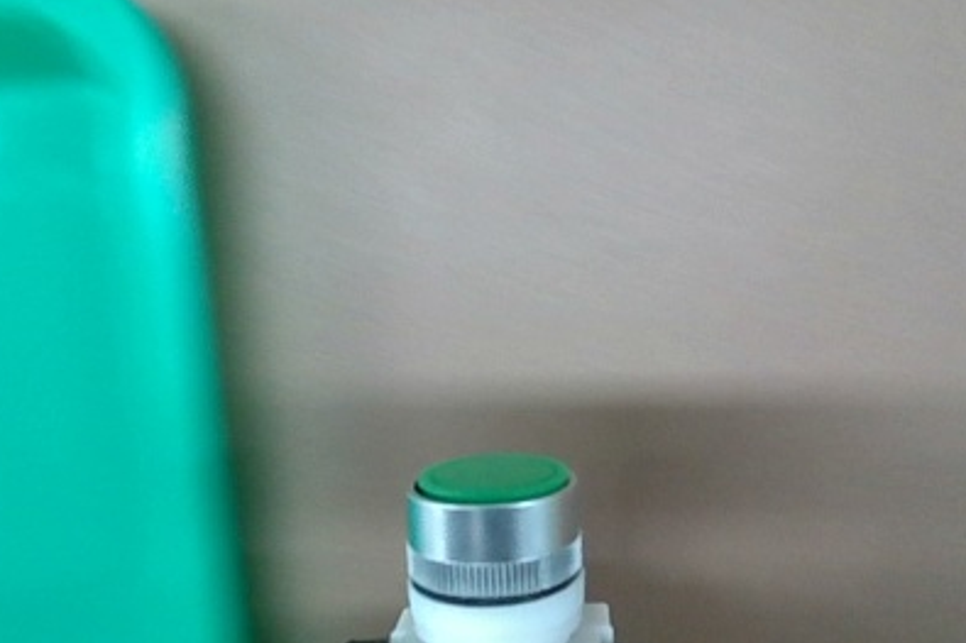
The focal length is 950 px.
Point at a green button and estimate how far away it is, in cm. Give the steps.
Location: (492, 477)
Opposite edges: (419, 477), (571, 477)
Span in pixels = 571 - 419 = 152 px
Real span ≈ 2.5 cm
Depth = focal length × real span / span in pixels = 950 × 2.5 / 152 = 15.6 cm
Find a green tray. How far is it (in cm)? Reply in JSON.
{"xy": [3, 556], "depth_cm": 24.5}
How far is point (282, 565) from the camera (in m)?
0.24
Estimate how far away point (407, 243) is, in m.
0.24
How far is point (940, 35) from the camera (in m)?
0.23
